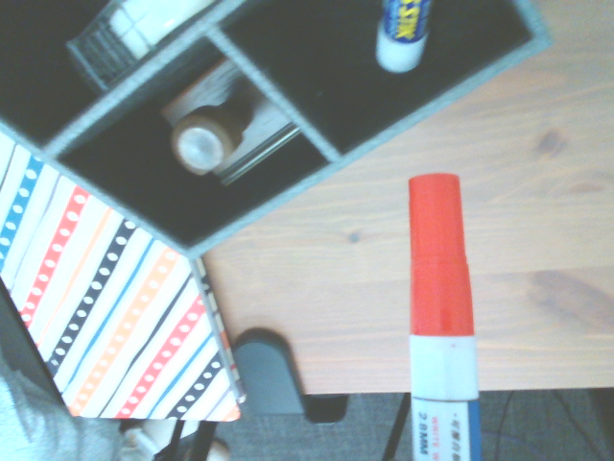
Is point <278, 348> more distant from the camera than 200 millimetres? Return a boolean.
true
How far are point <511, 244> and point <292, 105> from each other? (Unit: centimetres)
16.3 centimetres
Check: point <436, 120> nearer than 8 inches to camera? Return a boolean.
false
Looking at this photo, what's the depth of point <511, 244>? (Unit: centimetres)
31.5 centimetres
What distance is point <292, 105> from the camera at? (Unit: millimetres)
213 millimetres
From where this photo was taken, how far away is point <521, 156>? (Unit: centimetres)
29.2 centimetres
